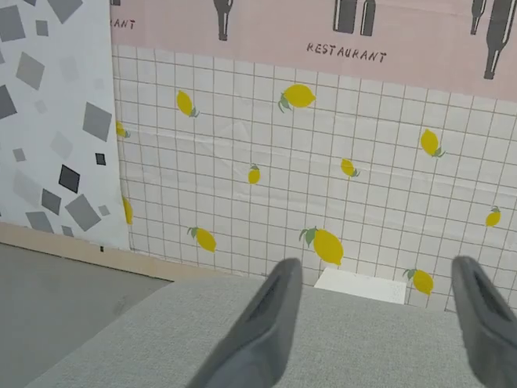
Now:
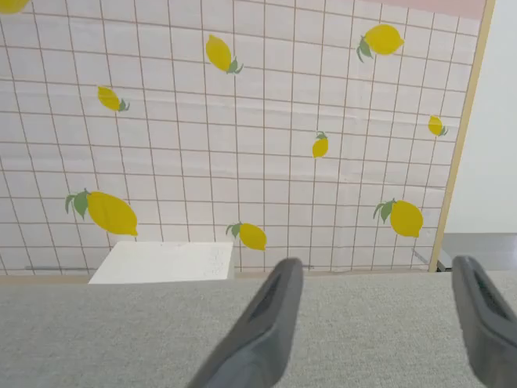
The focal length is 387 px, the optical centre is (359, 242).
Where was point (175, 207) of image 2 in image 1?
[371, 249]
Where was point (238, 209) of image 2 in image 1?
[416, 258]
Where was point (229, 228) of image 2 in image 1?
[406, 272]
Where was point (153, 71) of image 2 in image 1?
[381, 151]
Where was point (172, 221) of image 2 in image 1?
[366, 259]
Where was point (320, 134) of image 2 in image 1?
[495, 208]
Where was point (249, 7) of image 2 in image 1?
[458, 111]
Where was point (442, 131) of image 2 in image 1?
out of view
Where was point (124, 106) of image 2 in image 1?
[356, 173]
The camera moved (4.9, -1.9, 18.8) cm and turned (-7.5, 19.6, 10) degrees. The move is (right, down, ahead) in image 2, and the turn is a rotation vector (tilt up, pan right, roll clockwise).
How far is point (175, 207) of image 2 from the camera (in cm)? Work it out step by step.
Same point in image 1: (371, 249)
Lens distortion: small
Without the rotation = (371, 249) rotated by (7.5, -19.6, -10) degrees = (231, 207)
Shift in x = 231 - 175 = 56 px
Pixels from centre = 231 - 359 = -128 px
Depth = (focal length * move right - pixels from centre * move ahead) / shift = (387 * 4.9 - (-128) * 18.8) / 56 = (1896.3 - (-2406.4)) / 56 = 4302.7 / 56 = 76.8 cm
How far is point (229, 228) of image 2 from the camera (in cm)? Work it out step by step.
Same point in image 1: (406, 272)
Lens distortion: small
Without the rotation = (406, 272) rotated by (7.5, -19.6, -10) degrees = (273, 224)
Shift in x = 273 - 229 = 44 px
Pixels from centre = 273 - 359 = -86 px
Depth = (focal length * move right - pixels from centre * move ahead) / shift = (387 * 4.9 - (-86) * 18.8) / 44 = (1896.3 - (-1616.8)) / 44 = 3513.1 / 44 = 79.8 cm
